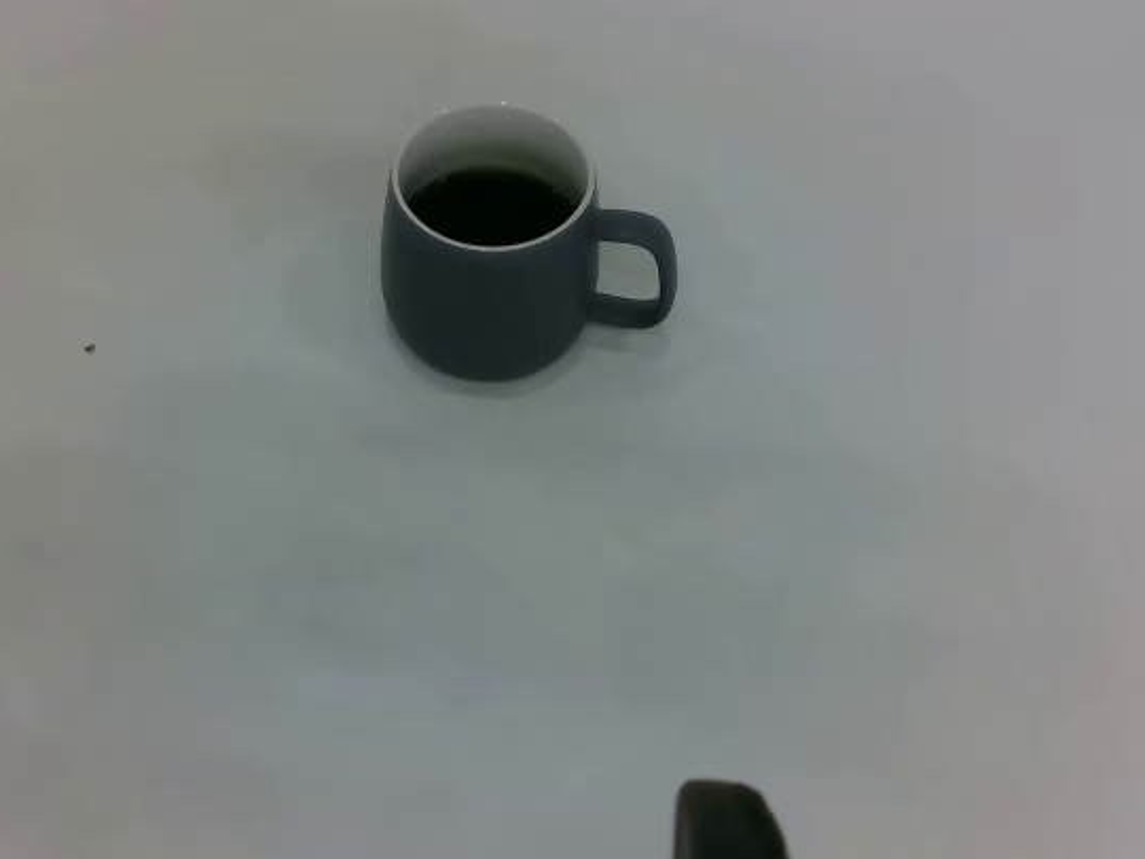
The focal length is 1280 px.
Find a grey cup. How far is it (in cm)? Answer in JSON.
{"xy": [483, 312], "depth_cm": 52.5}
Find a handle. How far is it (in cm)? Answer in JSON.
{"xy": [644, 231], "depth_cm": 54.6}
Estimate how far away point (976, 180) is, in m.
0.644
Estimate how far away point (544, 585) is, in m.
0.524
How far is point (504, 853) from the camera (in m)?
0.469
